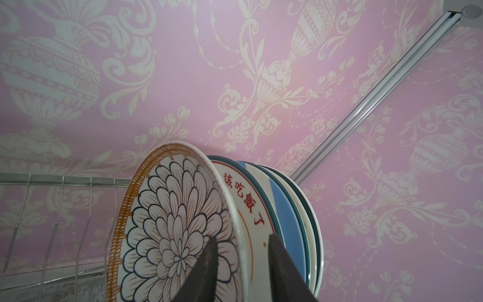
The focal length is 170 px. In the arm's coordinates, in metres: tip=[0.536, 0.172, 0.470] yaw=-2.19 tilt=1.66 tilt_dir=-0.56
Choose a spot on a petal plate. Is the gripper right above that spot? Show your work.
Petal plate: pixel (177, 235)
Going straight down, the gripper lands at: (240, 244)
Gap right in the picture ≈ -0.021 m
Gap up in the picture ≈ 0.065 m
Picture right, in the arm's axes = (cos(yaw), sin(yaw)) = (cos(-2.19), sin(-2.19)) = (-0.580, -0.814)
Picture up, in the arm's axes = (-sin(yaw), cos(yaw)) = (0.814, -0.580)
Move = gap right × picture right + gap up × picture up = -0.021 × (-0.580, -0.814) + 0.065 × (0.814, -0.580) = (0.065, -0.021) m
New position = tip + move = (0.536, 0.172) + (0.065, -0.021) = (0.601, 0.151) m
Length of the move = √(0.065² + (-0.021)²) = 0.068 m
Lined up (within 0.02 m)? 0.068 ≥ 0.02, so no
